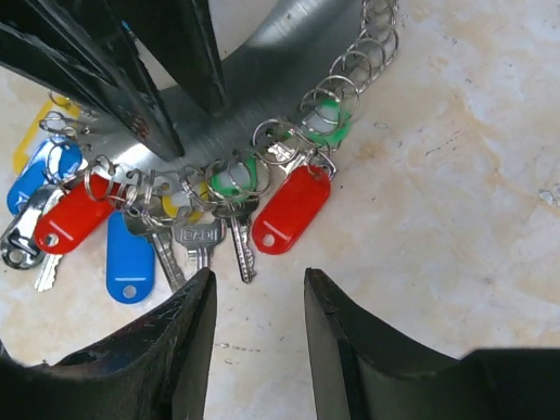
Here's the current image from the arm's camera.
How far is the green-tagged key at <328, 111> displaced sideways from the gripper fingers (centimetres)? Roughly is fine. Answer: 3cm right.
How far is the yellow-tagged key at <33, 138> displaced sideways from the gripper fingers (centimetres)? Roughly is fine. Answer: 12cm left.
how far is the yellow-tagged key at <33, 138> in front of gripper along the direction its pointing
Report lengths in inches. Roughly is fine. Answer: Roughly 4in.
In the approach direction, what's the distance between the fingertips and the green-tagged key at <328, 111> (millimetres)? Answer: Roughly 97mm.
